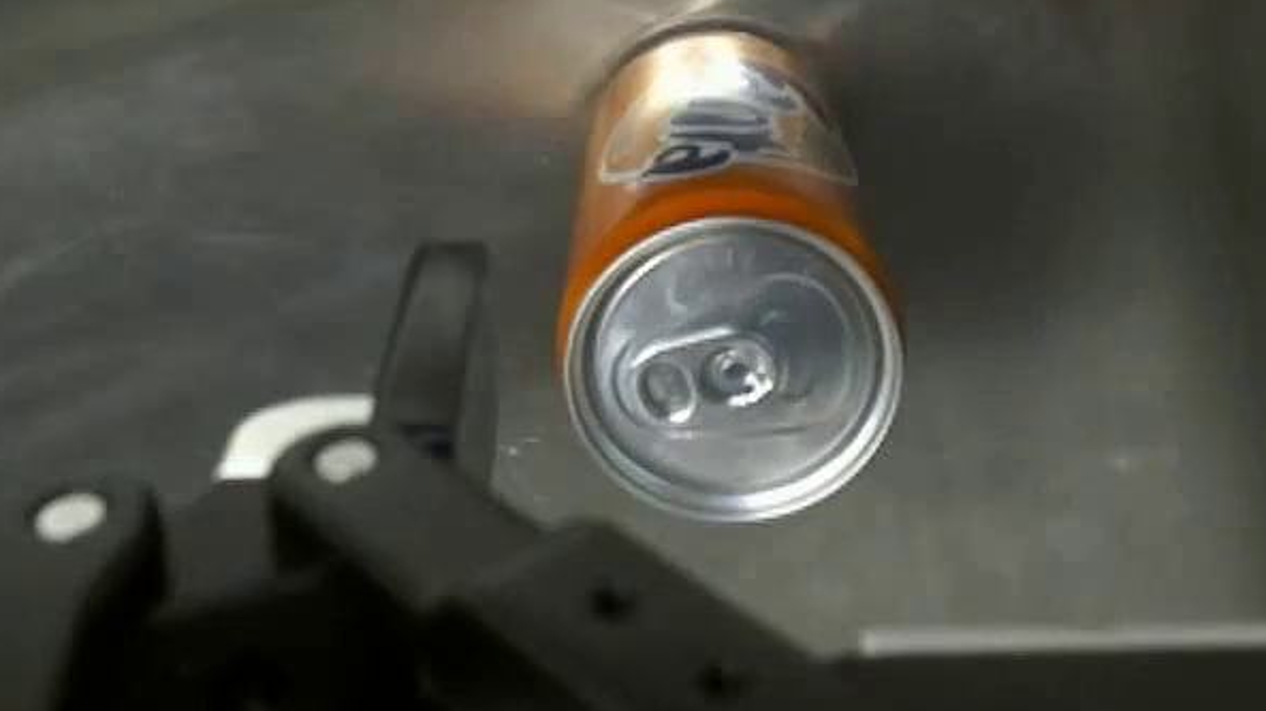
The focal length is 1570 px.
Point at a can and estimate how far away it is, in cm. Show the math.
Pixel: (731, 344)
Opposite edges: (560, 320), (863, 236)
Apparent size = √((863 - 560)² + (320 - 236)²) = 314 px
Real size ≈ 4.8 cm
Depth = focal length · real size / apparent size = 1570 · 4.8 / 314 = 24.0 cm
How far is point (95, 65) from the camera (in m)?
0.322
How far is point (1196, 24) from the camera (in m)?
0.305
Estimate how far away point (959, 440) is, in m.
0.349
